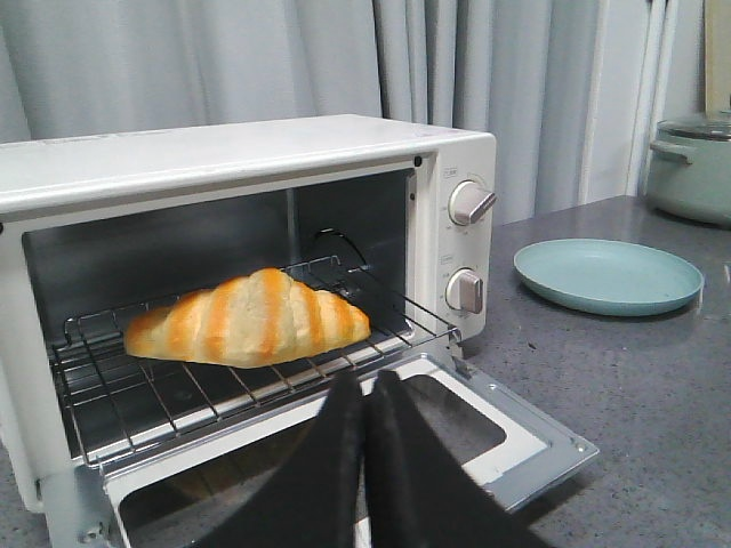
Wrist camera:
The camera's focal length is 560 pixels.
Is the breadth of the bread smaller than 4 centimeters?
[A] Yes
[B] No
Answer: [B] No
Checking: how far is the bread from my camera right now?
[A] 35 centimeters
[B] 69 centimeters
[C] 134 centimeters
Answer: [A] 35 centimeters
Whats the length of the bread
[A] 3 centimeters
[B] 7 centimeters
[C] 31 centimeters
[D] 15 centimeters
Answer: [D] 15 centimeters
